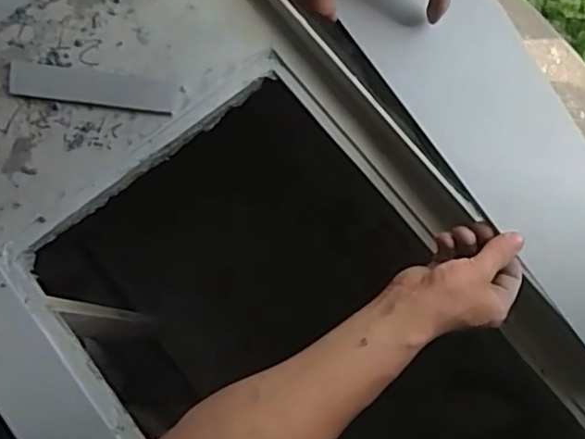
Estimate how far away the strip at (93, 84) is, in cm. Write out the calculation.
Edges: (8, 76), (177, 97)
Real size ~ 23.0 cm
Size in the image = sqrt((177 - 8)**2 + (97 - 76)**2) = 170 px
Focal length ~ 610 px
Depth = focal length * real size / size in the image = 610 * 23.0 / 170 = 82.5 cm
